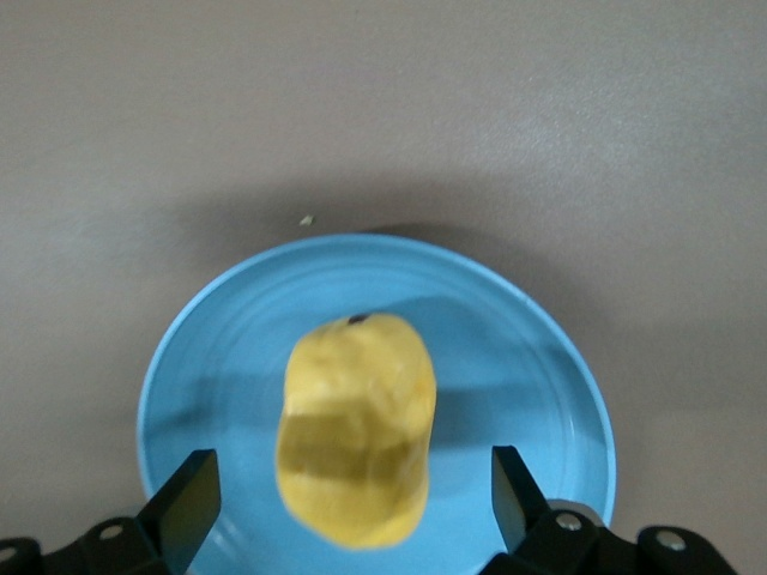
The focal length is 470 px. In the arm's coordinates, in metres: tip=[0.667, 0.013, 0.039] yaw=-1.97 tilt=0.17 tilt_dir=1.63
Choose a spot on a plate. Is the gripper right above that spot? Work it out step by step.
Plate: at (515, 382)
Spot straight below the gripper: (355, 458)
Offset right in the picture ≈ 0.060 m
Offset up in the picture ≈ 0.014 m
Picture right, in the arm's axes = (cos(yaw), sin(yaw)) = (cos(-1.97), sin(-1.97)) = (-0.389, -0.921)
Picture up, in the arm's axes = (-sin(yaw), cos(yaw)) = (0.921, -0.389)
Move = offset right · picture right + offset up · picture up = 0.060 · (-0.389, -0.921) + 0.014 · (0.921, -0.389) = (-0.010, -0.061) m
Target = tip + move = (0.667, 0.013) + (-0.010, -0.061) = (0.657, -0.048) m
Distance to move = √((-0.010)² + (-0.061)²) = 0.062 m
Lined up (within 0.02 m)? 0.062 ≥ 0.02, so no
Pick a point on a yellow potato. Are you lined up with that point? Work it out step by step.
Yellow potato: at (361, 386)
Spot straight below the gripper: (355, 458)
Offset right in the picture ≈ 0.003 m
Offset up in the picture ≈ 0.025 m
Picture right, in the arm's axes = (cos(yaw), sin(yaw)) = (cos(-1.97), sin(-1.97)) = (-0.389, -0.921)
Picture up, in the arm's axes = (-sin(yaw), cos(yaw)) = (0.921, -0.389)
Move = offset right · picture right + offset up · picture up = 0.003 · (-0.389, -0.921) + 0.025 · (0.921, -0.389) = (0.022, -0.012) m
Target = tip + move = (0.667, 0.013) + (0.022, -0.012) = (0.689, 0.001) m
Distance to move = √(0.022² + (-0.012)²) = 0.025 m
Lined up (within 0.02 m)? 0.025 ≥ 0.02, so no
